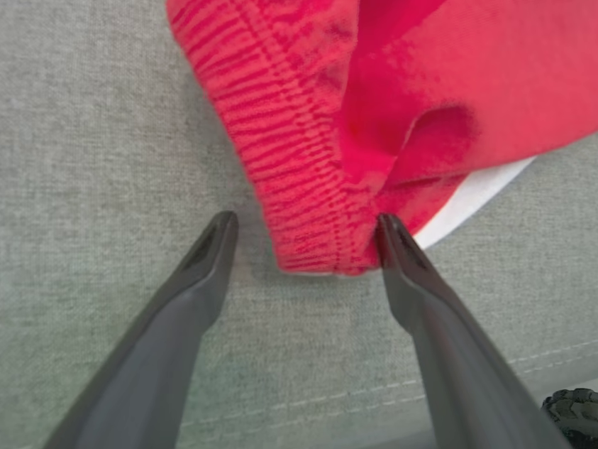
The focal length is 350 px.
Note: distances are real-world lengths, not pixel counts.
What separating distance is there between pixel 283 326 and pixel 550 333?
10.9 centimetres

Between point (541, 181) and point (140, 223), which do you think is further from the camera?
point (541, 181)

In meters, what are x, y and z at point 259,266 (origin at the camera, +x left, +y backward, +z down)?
(0.012, -0.102, 0.012)

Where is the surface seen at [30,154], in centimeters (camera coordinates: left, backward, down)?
(6.9, -8.5, -1.8)

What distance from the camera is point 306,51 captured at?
0.219 ft

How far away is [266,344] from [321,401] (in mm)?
25

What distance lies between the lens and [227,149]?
0.101 meters

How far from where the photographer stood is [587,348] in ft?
0.468

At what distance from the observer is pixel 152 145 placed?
0.311 feet

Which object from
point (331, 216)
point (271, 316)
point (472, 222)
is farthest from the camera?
point (472, 222)

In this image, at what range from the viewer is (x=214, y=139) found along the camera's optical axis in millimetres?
101

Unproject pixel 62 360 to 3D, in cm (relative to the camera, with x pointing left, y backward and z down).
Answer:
(5.9, -8.5, 3.4)

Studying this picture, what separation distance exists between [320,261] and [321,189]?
2.0 cm

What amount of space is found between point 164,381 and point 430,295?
0.183 feet

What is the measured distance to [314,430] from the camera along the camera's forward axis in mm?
106

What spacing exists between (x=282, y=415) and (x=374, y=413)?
0.102 feet

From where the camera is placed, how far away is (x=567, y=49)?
11.6cm

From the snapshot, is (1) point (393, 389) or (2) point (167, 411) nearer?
(2) point (167, 411)

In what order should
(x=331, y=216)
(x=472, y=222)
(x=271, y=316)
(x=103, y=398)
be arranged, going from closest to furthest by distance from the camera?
(x=103, y=398)
(x=331, y=216)
(x=271, y=316)
(x=472, y=222)

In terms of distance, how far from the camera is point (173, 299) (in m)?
0.073

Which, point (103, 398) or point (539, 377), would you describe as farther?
point (539, 377)

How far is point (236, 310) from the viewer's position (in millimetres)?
99

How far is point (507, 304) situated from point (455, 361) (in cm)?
7.9
